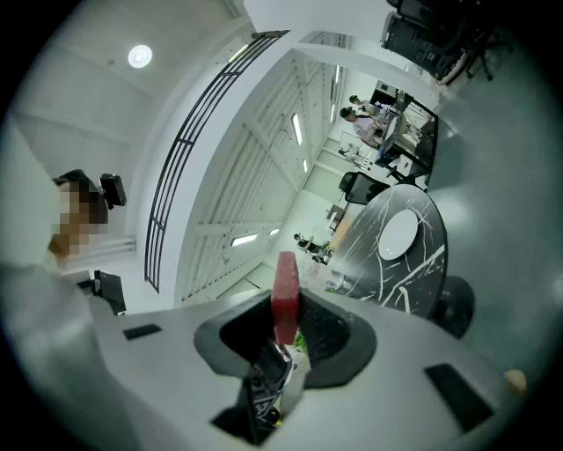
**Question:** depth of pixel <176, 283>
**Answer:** The camera is 182.1 centimeters from pixel <176, 283>.

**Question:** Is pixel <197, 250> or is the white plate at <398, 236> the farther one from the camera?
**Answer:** It would be pixel <197, 250>.

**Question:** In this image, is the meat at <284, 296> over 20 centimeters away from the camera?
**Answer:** no

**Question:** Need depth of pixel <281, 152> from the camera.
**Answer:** It's 333.1 centimeters away.

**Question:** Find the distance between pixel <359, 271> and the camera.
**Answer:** 45.2 centimeters or so.

